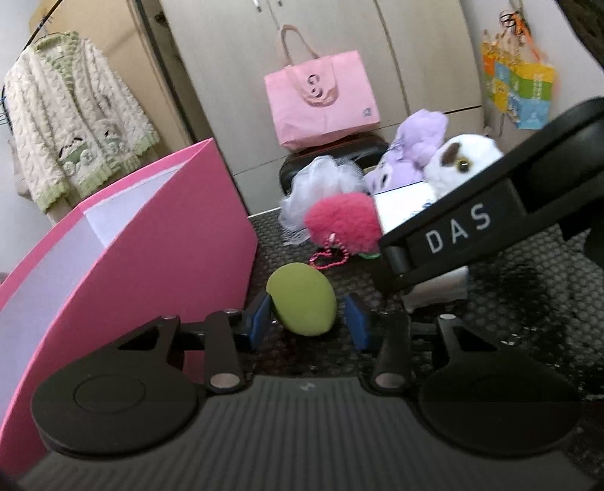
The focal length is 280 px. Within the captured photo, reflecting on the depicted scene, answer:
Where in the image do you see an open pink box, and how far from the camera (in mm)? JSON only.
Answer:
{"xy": [124, 245], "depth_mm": 100}

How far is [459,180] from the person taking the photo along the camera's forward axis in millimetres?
157

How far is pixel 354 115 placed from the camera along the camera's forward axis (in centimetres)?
77.6

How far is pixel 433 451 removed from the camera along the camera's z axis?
0.037 m

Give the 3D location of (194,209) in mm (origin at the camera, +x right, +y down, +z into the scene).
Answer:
(-70, -15, 169)

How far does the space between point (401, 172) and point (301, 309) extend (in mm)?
133

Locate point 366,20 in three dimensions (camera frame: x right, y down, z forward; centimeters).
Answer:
(20.6, -71.5, 72.9)

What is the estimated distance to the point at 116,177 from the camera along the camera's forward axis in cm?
82.8

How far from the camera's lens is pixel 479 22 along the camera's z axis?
2.081 feet

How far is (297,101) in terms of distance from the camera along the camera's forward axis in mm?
793

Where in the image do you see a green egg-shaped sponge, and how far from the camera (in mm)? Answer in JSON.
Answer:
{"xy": [302, 300], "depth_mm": 144}

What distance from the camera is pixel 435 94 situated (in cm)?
87.1

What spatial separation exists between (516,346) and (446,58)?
1.059 m

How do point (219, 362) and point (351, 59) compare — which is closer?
point (219, 362)

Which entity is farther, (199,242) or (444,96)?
(444,96)

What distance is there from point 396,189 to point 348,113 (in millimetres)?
668

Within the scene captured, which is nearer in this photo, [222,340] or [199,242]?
[222,340]

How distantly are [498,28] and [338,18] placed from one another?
0.531 metres

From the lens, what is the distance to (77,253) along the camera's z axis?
9.48 inches

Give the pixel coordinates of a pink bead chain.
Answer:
(332, 258)
